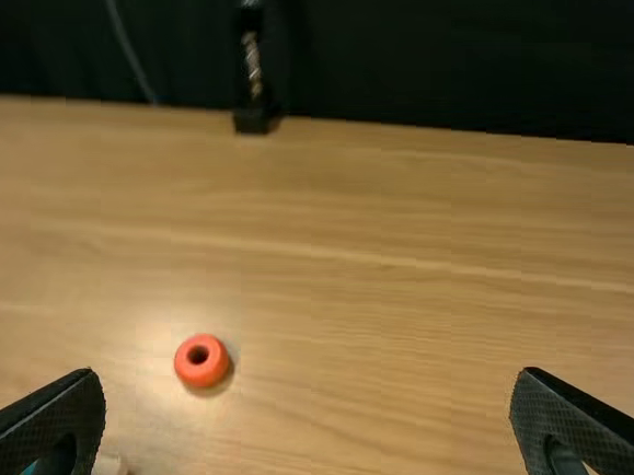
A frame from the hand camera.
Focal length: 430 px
Estimate the camera's range to the surface at (256, 322).

The surface at (256, 322) appears at a camera distance of 0.385 m.

Estimate the camera's range to the surface at (115, 58).

The surface at (115, 58) appears at a camera distance of 0.649 m.

Estimate the camera's range to the surface at (8, 381).

The surface at (8, 381) appears at a camera distance of 0.352 m.

Estimate the camera's range to the surface at (54, 129).

The surface at (54, 129) appears at a camera distance of 0.603 m.

Estimate the camera's range to the surface at (567, 408).

The surface at (567, 408) appears at a camera distance of 0.075 m.

